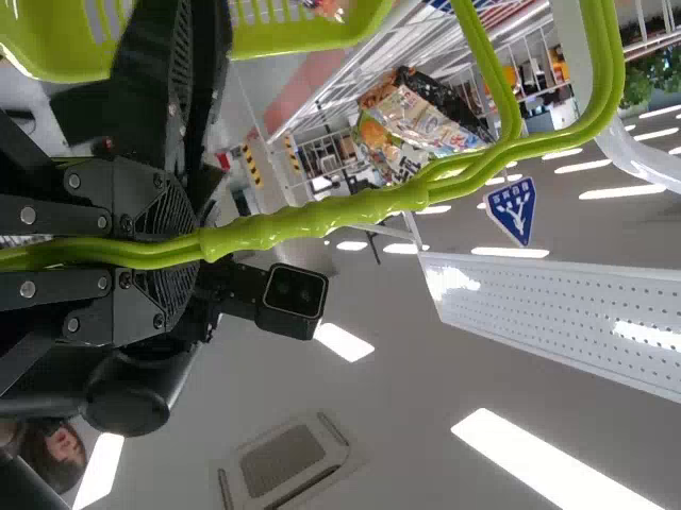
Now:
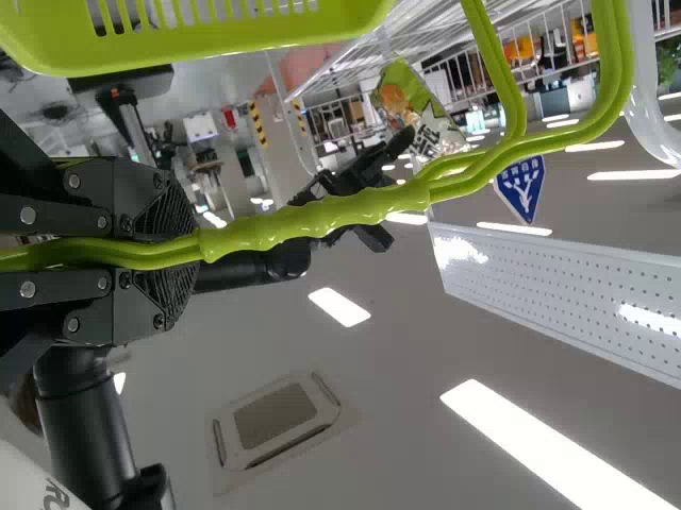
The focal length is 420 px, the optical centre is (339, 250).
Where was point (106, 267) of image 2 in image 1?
on the gripper
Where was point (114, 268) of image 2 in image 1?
on the gripper
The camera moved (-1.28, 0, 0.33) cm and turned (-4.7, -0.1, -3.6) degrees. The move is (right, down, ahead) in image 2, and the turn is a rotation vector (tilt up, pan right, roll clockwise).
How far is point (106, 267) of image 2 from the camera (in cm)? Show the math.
Same point in image 1: it moves with the camera, so can't triangulate
Estimated depth ≈ 15.0 cm
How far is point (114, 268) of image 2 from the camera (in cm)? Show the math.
Same point in image 1: it moves with the camera, so can't triangulate
Estimated depth ≈ 15.2 cm
